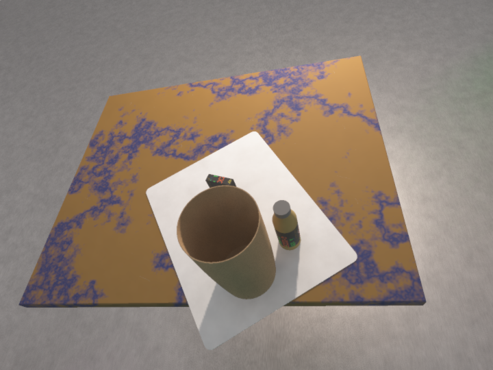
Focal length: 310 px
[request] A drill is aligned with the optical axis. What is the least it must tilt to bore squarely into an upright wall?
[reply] Around 53 degrees
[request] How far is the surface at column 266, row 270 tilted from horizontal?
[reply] Around 88 degrees
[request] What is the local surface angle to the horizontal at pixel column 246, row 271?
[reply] Around 89 degrees
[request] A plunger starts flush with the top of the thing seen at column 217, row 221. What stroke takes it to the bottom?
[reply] Around 21.0 cm
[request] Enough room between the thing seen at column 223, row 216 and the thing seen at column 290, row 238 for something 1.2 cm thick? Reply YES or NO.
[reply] YES
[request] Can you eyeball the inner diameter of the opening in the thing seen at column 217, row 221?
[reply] Around 12.3 cm
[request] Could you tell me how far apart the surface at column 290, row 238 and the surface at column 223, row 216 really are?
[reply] Around 13.3 cm
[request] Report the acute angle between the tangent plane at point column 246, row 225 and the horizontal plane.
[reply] Around 88 degrees
